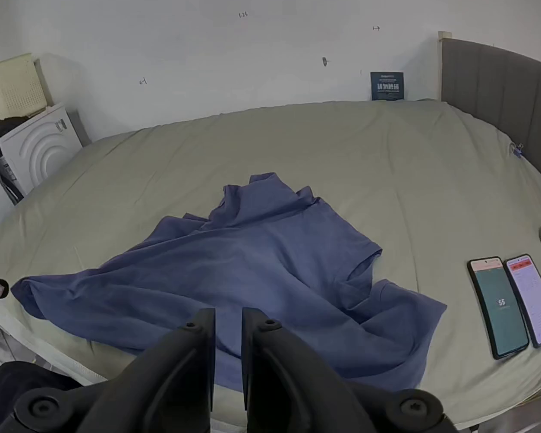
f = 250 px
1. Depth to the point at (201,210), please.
about 500 millimetres
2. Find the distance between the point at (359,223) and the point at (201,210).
about 313 millimetres
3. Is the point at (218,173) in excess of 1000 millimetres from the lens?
no
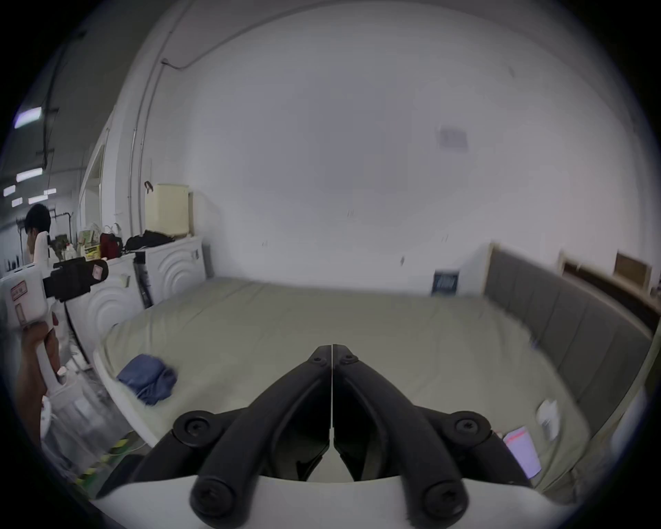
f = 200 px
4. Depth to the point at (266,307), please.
about 975 millimetres
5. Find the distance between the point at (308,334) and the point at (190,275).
about 1194 millimetres
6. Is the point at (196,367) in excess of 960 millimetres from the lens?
no
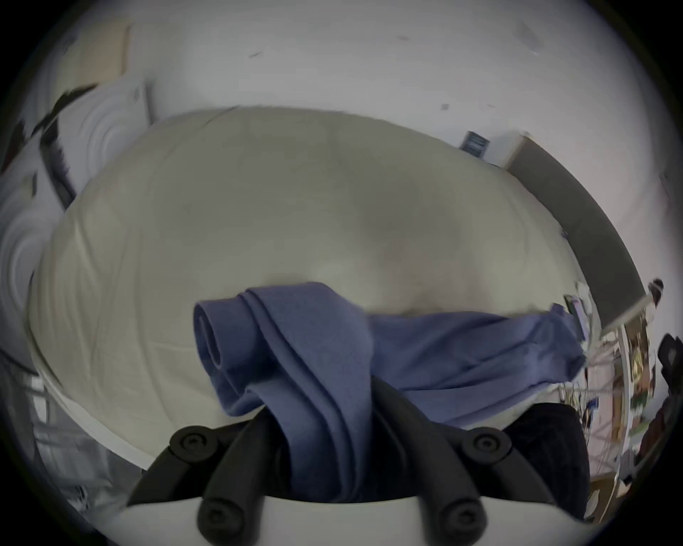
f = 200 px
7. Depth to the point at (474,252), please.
about 323 millimetres
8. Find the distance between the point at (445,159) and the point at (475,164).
about 270 millimetres
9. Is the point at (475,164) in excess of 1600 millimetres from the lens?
no
